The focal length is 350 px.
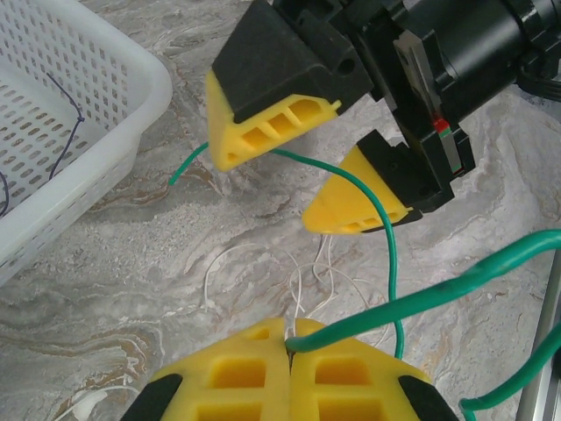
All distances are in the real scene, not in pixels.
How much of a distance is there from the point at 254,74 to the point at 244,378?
0.324ft

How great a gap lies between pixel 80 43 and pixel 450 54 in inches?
10.11

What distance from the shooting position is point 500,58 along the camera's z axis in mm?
138

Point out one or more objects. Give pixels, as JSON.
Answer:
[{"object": "thin green cable", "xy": [393, 263]}]

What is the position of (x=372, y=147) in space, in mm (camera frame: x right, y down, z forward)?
(55, -40, 216)

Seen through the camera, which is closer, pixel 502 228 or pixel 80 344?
pixel 80 344

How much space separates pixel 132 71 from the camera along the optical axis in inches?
9.53

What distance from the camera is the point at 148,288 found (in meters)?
0.272

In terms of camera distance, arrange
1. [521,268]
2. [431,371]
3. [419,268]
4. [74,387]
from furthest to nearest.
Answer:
[521,268] → [419,268] → [431,371] → [74,387]

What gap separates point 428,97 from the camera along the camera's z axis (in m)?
0.138

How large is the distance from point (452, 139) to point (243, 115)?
0.097 metres

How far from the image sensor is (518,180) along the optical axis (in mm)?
412

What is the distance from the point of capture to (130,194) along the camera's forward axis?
0.303 m

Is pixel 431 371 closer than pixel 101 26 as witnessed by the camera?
No

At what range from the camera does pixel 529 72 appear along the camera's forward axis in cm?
14.3

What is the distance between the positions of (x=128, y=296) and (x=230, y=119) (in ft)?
0.663

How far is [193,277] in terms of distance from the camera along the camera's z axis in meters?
0.284

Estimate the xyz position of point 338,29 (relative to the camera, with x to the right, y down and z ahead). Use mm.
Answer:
(20, -68, 128)
